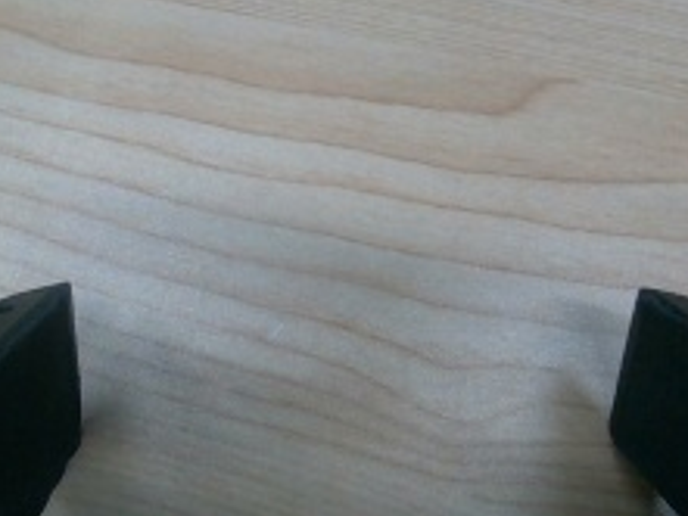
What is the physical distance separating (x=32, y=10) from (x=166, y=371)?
89 mm

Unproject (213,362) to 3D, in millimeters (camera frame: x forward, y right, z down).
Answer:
(104, -20, 16)

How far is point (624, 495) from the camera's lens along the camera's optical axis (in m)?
0.10

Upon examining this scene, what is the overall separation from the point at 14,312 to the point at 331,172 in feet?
0.21

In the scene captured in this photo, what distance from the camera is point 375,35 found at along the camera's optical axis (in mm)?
143

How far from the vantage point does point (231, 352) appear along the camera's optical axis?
0.10 meters

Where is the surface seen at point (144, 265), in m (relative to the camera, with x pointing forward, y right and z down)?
(0.111, -0.034, 0.001)

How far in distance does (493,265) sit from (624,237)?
2.4cm

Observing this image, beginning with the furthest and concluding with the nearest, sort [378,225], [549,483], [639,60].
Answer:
[639,60]
[378,225]
[549,483]

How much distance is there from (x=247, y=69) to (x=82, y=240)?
0.05 metres

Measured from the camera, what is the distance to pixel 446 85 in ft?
0.45

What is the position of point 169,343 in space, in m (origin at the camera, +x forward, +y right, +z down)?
(0.105, -0.028, 0.014)

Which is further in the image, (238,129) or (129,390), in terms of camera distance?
(238,129)

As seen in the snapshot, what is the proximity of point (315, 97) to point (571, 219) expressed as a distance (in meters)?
0.05

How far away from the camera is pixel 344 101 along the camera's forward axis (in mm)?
133

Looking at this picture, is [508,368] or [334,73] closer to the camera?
[508,368]

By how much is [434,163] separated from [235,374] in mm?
54

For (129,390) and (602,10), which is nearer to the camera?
(129,390)

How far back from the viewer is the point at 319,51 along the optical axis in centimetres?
14.0

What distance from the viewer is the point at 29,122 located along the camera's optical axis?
4.93 inches

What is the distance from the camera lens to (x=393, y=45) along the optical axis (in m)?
0.14

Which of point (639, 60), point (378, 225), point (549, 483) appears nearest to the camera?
point (549, 483)

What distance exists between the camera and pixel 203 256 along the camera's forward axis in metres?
0.11
